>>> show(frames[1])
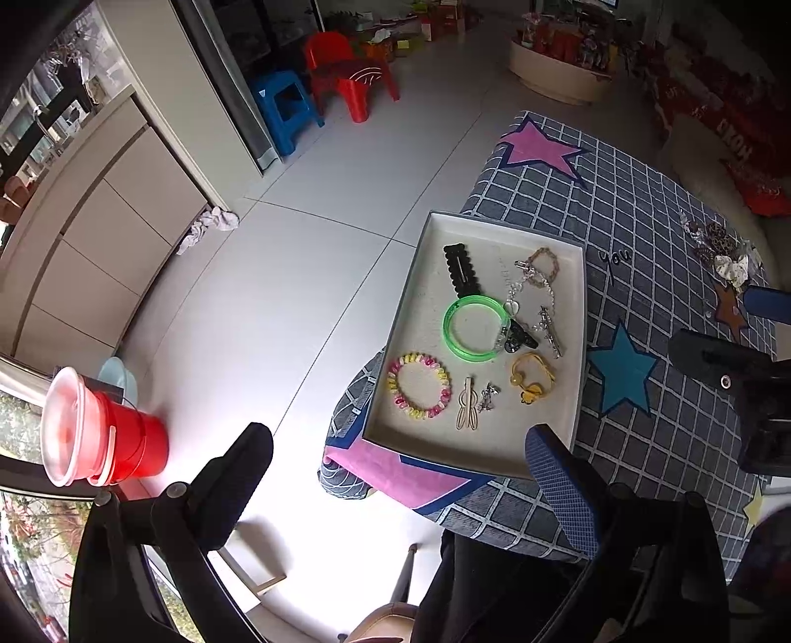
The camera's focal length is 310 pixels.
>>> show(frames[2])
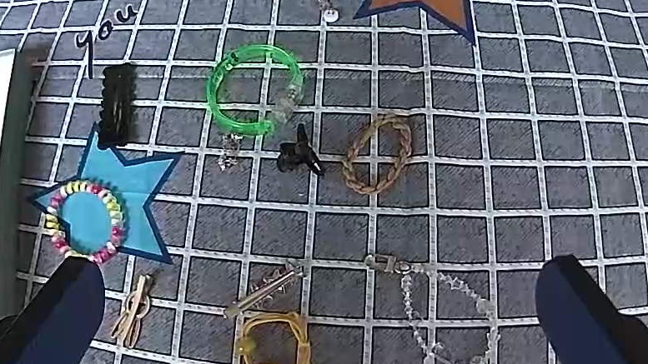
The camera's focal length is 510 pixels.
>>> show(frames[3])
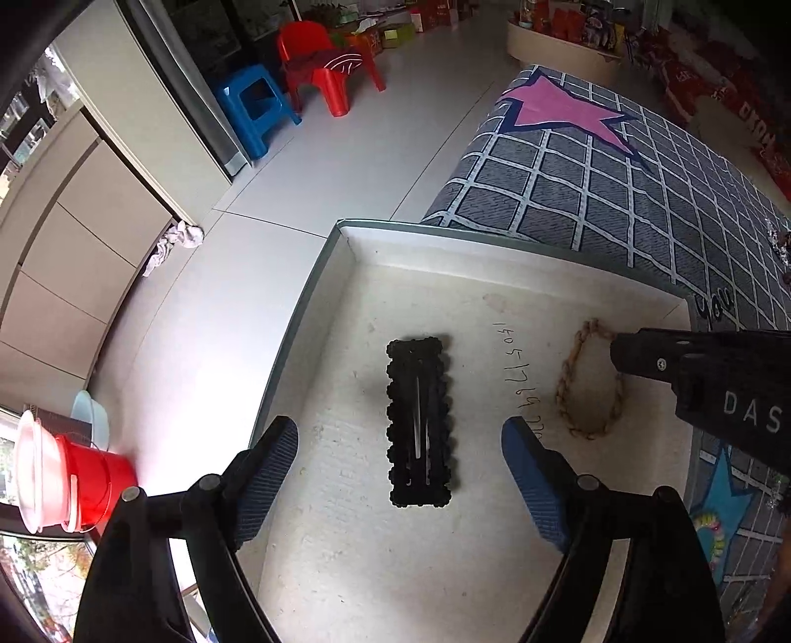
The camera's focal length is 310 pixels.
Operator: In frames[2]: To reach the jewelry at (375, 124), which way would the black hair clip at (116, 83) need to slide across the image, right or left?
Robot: Right
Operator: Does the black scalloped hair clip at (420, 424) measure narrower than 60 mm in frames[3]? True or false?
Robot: True
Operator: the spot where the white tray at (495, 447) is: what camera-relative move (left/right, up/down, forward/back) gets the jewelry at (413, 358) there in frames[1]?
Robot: Right: 86 mm; down: 93 mm; back: 37 mm
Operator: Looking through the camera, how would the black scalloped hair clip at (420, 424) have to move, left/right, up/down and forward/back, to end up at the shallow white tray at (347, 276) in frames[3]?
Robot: Left: 40 mm; up: 76 mm; forward: 36 mm
